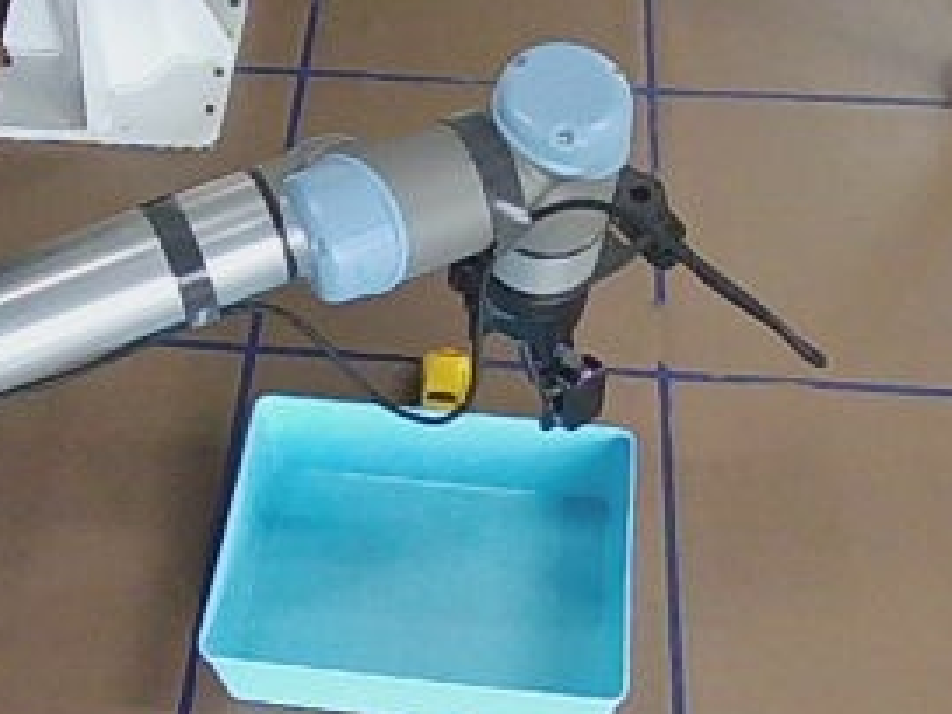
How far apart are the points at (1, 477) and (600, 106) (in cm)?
71.8
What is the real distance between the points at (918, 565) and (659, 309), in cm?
34.4
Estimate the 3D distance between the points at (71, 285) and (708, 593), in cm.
61.4
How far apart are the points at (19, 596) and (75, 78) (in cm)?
62.7
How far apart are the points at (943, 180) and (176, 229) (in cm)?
94.7
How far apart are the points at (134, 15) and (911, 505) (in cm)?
92.5
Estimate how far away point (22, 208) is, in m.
1.358
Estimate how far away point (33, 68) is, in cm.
145.8
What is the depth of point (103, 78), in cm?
139.3
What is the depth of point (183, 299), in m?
0.785
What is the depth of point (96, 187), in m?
1.377
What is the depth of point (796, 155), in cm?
140.7
